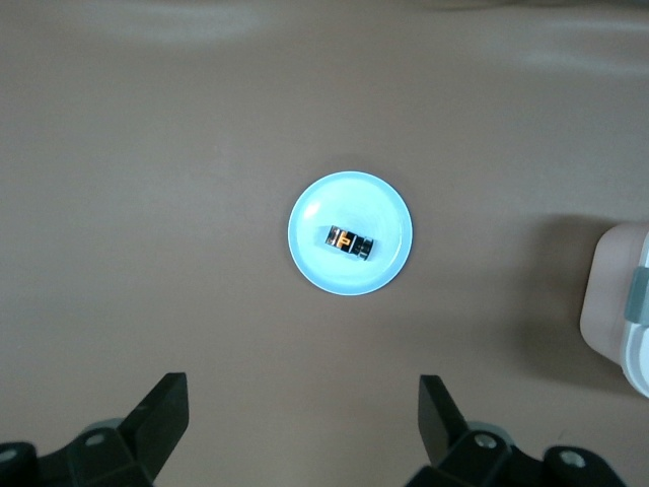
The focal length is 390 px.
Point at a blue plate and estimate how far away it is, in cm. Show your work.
Location: (357, 202)
Edge pixels: (288, 233), (412, 233)
Size in pixels = 412 - 288 = 124 px
True size: about 18.6 cm
Depth = focal length * true size / size in pixels = 390 * 18.6 / 124 = 58.5 cm
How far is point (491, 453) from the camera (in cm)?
9.9
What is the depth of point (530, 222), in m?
0.592
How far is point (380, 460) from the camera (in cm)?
62.2
